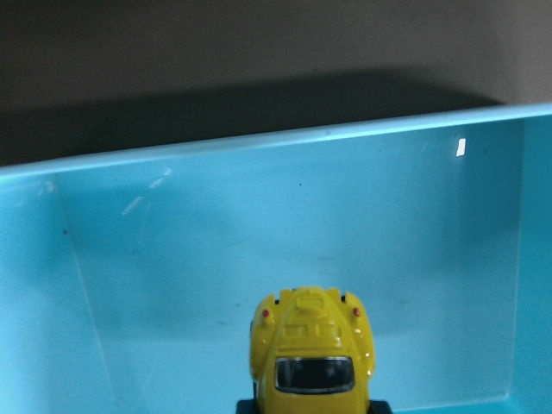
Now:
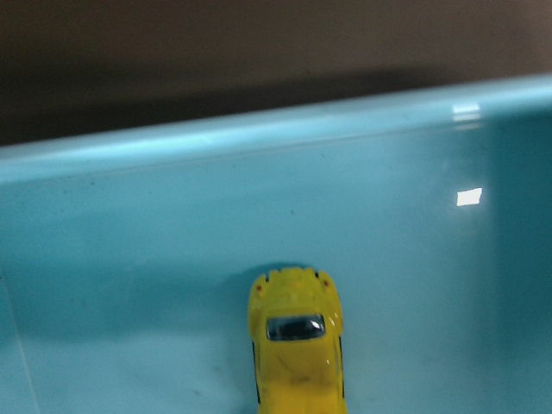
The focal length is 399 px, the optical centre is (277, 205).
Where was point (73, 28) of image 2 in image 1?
[119, 29]
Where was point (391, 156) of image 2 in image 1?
[382, 142]
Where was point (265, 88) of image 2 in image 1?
[281, 83]
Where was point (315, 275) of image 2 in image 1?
moved
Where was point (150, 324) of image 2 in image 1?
[185, 271]
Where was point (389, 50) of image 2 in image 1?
[386, 53]
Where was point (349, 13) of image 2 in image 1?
[354, 20]
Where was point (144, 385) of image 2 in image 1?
[180, 318]
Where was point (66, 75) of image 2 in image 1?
[114, 69]
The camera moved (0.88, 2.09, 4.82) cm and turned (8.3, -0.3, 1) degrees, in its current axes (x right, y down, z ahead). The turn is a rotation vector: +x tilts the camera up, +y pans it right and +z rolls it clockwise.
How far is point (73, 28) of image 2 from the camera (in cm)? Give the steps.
Match in image 1: (119, 29)
Lens distortion: small
Without the rotation = (119, 29) rotated by (-8.3, 0.3, -1) degrees = (127, 97)
Parallax in y = 97 - 28 = 69 px
Pixels from centre = 97 - 205 = -108 px
Depth = (focal length * move down - pixels from centre * move ahead) / parallax = (399 * 2.09 - (-108) * 4.82) / 69 = (833.91 - (-520.56)) / 69 = 1354.47 / 69 = 19.6 cm
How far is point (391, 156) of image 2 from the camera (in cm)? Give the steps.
Match in image 1: (382, 142)
Lens distortion: small
Without the rotation = (382, 142) rotated by (-8.3, 0.3, -1) degrees = (382, 198)
Parallax in y = 198 - 156 = 42 px
Pixels from centre = 198 - 205 = -7 px
Depth = (focal length * move down - pixels from centre * move ahead) / parallax = (399 * 2.09 - (-7) * 4.82) / 42 = (833.91 - (-33.74)) / 42 = 867.65 / 42 = 20.7 cm
